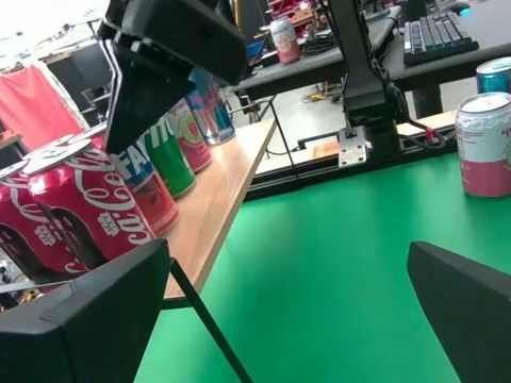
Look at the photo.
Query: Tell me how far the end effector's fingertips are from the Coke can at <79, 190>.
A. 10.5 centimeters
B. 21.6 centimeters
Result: B.
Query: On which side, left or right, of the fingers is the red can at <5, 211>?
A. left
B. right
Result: A.
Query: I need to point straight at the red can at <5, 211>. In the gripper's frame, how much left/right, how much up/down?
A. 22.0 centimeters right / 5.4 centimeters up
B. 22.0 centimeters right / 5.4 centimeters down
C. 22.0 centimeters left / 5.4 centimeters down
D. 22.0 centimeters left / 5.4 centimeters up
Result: C.
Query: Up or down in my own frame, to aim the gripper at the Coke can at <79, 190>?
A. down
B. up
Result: A.
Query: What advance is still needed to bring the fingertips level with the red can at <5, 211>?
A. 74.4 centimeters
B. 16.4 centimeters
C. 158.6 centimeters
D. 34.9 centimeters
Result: B.
